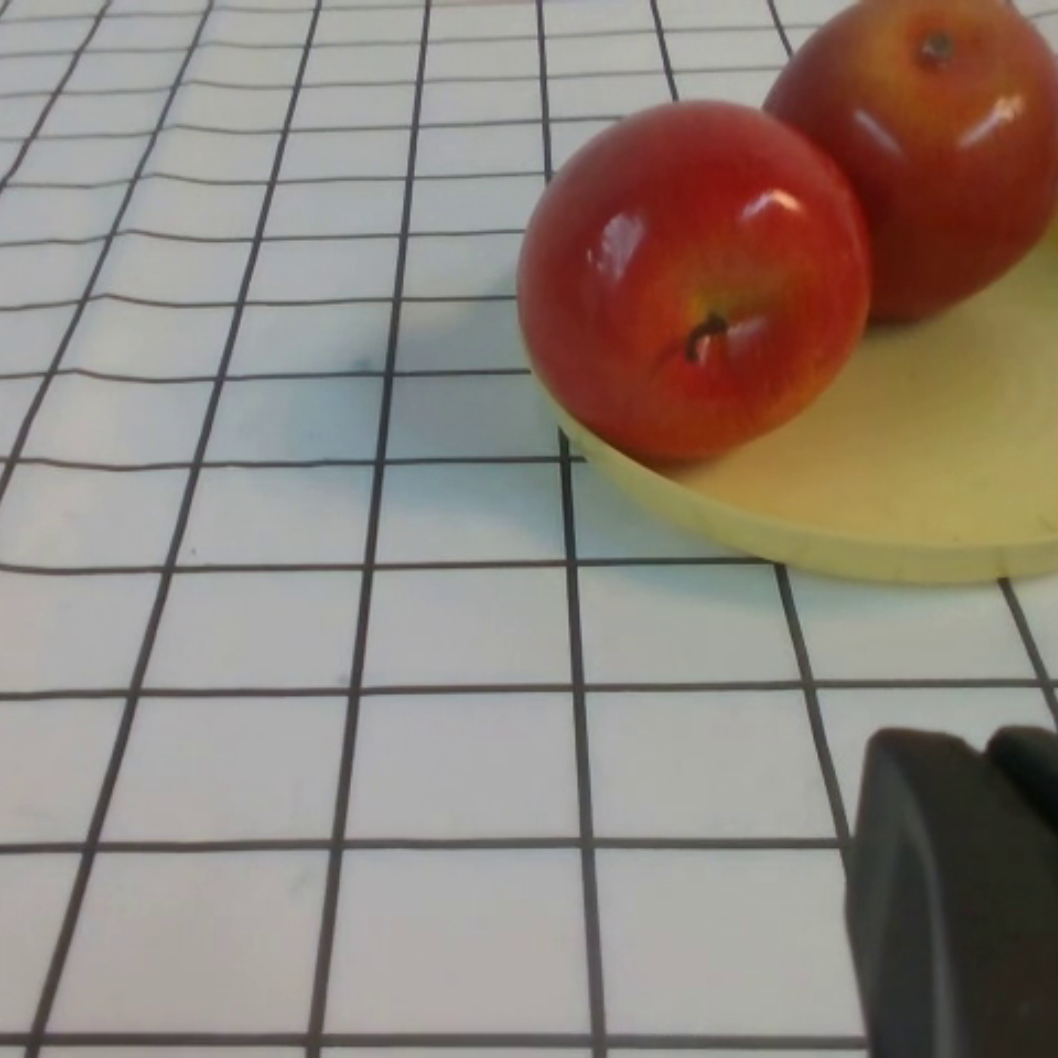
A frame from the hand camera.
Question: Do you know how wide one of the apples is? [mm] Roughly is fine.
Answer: 78mm

